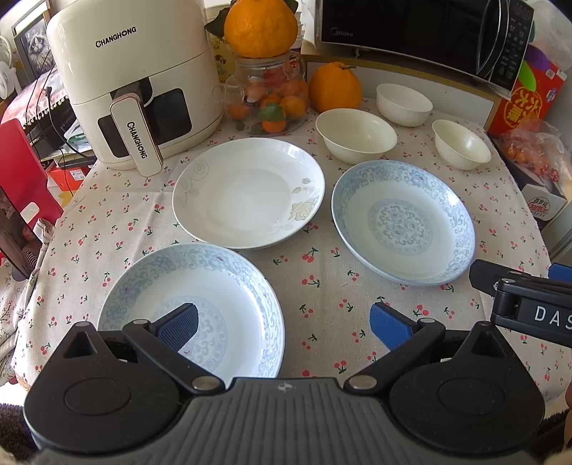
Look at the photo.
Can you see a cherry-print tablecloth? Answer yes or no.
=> yes
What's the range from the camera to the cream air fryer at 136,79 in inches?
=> 9.8 inches
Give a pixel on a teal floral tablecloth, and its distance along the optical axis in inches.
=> no teal floral tablecloth in view
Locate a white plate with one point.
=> 248,191
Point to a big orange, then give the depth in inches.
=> 261,26, 9.5 inches
